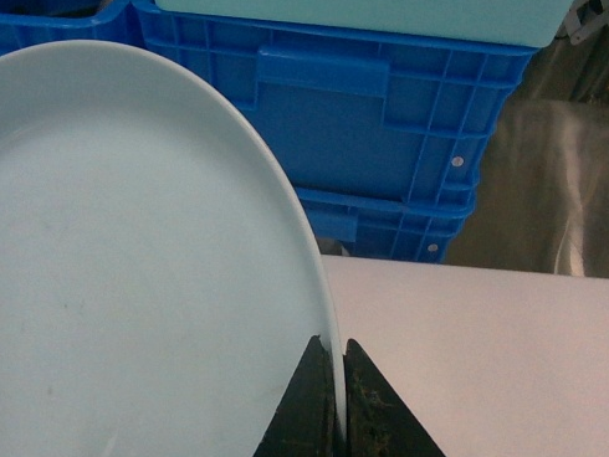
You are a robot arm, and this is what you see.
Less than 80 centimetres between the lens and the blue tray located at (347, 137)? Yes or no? yes
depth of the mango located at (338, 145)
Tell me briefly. No mango in view, so I can't say.
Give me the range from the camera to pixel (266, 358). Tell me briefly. Approximately 10.8 centimetres.
